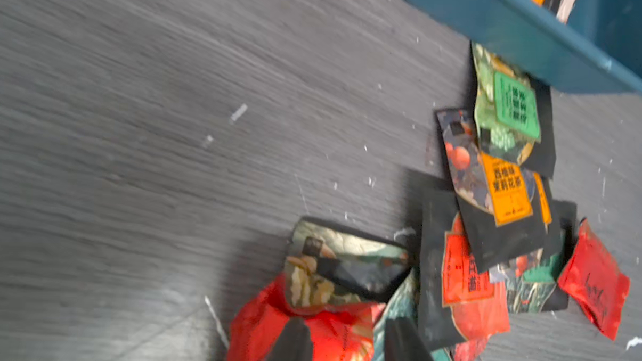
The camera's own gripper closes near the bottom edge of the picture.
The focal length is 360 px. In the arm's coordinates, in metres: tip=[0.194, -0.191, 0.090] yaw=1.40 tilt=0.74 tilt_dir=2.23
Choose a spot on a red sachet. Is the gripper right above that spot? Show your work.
Red sachet: pixel (593, 281)
Where the gripper would land: (248, 268)
Gap right in the image: about 0.272 m
Gap up in the image: about -0.046 m
Image right, in the arm's axes = (cos(yaw), sin(yaw)) = (cos(1.40), sin(1.40)) = (0.170, 0.985)
Image up, in the arm's axes = (-sin(yaw), cos(yaw)) = (-0.985, 0.170)
Move = gap right * image right + gap up * image up = 0.272 * (0.170, 0.985) + (-0.046) * (-0.985, 0.170) = (0.092, 0.260) m
Goal = tip + move = (0.194, -0.191) + (0.092, 0.260) = (0.286, 0.069) m
Distance to move = sqrt(0.092^2 + 0.260^2) = 0.276 m
Lined up (within 0.02 m)? 0.276 >= 0.02, so no
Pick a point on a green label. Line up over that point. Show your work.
Green label: pixel (515, 97)
Where the gripper would land: (248, 268)
Gap right in the image: about 0.181 m
Gap up in the image: about 0.085 m
Image right, in the arm's axes = (cos(yaw), sin(yaw)) = (cos(1.40), sin(1.40)) = (0.170, 0.985)
Image up, in the arm's axes = (-sin(yaw), cos(yaw)) = (-0.985, 0.170)
Move = gap right * image right + gap up * image up = 0.181 * (0.170, 0.985) + 0.085 * (-0.985, 0.170) = (-0.053, 0.193) m
Goal = tip + move = (0.194, -0.191) + (-0.053, 0.193) = (0.141, 0.002) m
Distance to move = sqrt((-0.053)^2 + 0.193^2) = 0.200 m
Lined up to begin with (within 0.02 m)? 0.200 >= 0.02, so no
